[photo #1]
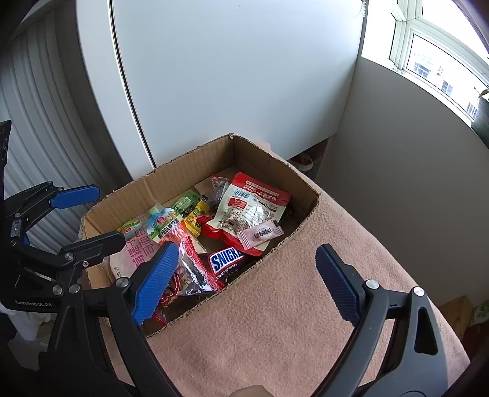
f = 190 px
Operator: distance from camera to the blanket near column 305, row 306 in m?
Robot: 0.177 meters
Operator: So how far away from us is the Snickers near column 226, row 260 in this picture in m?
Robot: 0.169 meters
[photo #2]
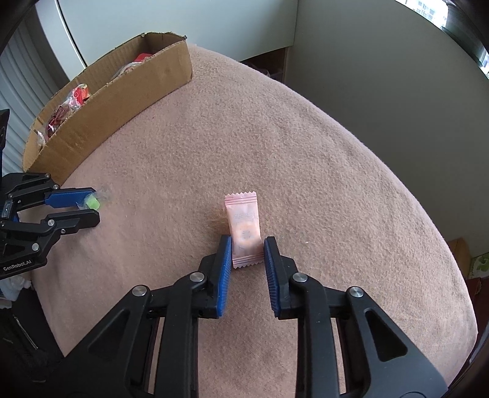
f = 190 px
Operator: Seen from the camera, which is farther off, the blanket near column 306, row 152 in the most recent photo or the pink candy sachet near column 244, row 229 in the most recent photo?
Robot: The blanket
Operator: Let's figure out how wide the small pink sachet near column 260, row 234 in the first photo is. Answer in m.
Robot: 0.021 meters
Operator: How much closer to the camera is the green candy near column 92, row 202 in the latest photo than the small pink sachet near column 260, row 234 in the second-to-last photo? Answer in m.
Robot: 0.064 meters
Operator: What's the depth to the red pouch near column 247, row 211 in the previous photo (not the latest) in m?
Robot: 0.215 meters
